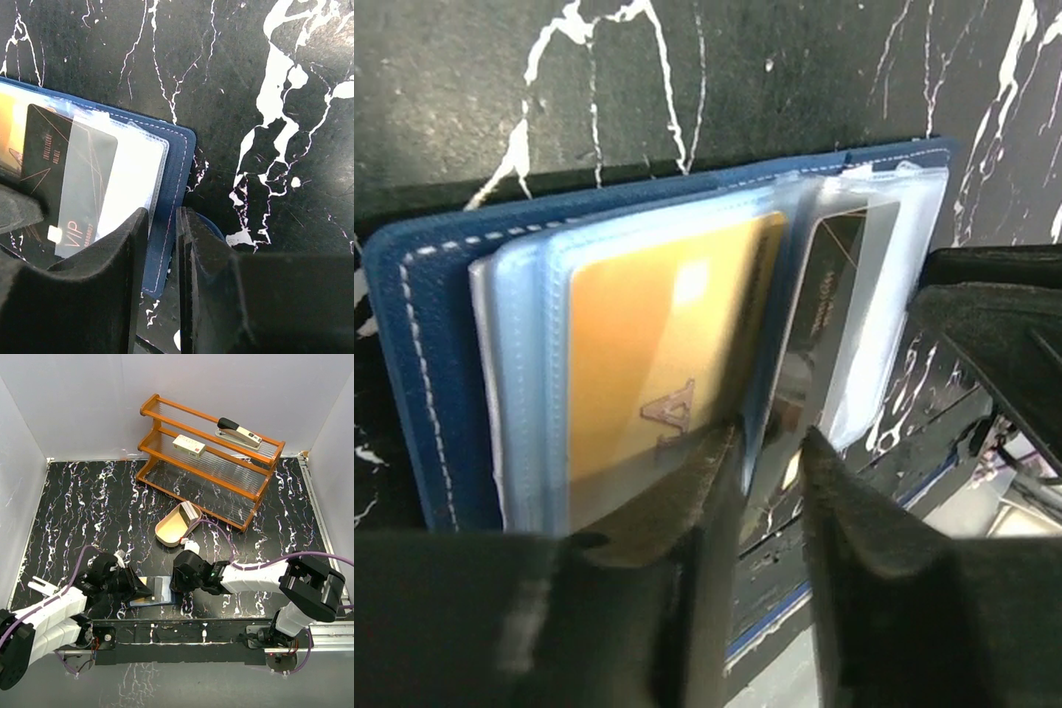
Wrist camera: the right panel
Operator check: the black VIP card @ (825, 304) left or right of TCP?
right
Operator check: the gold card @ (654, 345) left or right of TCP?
left
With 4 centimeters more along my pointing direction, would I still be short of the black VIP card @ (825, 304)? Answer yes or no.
No.
